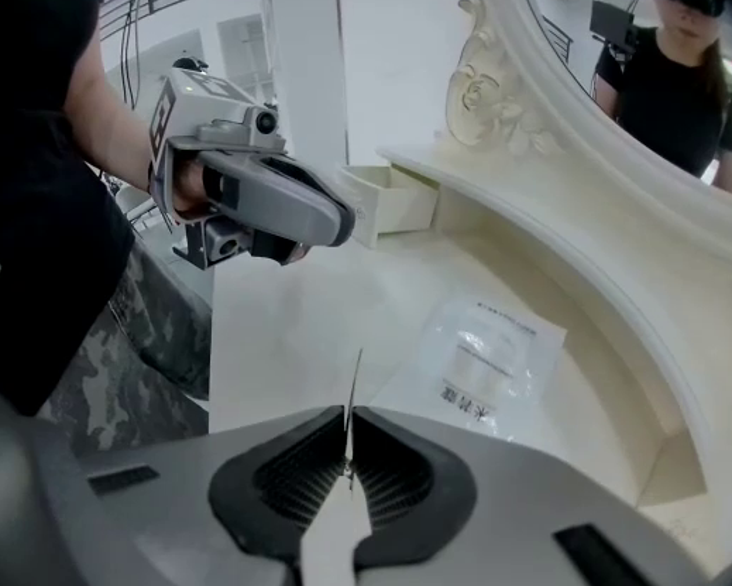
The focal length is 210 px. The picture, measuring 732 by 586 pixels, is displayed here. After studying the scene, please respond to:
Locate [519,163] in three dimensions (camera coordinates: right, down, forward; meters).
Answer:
(0.209, -0.175, 0.231)

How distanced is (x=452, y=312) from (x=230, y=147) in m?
0.227

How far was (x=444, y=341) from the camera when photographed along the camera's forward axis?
0.583ft

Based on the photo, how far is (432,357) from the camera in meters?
0.168

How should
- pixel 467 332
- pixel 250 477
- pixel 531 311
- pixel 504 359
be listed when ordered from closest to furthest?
pixel 250 477 < pixel 504 359 < pixel 467 332 < pixel 531 311

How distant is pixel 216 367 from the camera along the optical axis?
157 millimetres

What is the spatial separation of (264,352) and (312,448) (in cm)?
12.1

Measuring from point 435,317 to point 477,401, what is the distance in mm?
83

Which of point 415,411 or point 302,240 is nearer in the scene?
point 302,240

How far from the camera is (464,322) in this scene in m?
0.183

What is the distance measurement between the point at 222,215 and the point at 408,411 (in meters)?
0.211

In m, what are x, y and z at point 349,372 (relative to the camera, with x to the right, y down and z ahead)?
(-0.013, 0.062, 0.159)

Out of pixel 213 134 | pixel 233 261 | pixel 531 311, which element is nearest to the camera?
pixel 213 134

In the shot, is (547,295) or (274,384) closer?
(274,384)

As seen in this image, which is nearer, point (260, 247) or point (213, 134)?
point (213, 134)

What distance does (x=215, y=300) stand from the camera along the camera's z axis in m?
0.212

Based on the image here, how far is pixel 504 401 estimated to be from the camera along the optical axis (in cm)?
13.9

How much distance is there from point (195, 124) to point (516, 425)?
315 mm

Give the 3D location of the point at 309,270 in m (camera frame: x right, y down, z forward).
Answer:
(-0.067, -0.027, 0.245)

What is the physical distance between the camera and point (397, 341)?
179 mm

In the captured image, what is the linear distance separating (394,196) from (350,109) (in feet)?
2.700

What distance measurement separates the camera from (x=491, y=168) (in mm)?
270

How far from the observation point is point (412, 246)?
27.8 centimetres
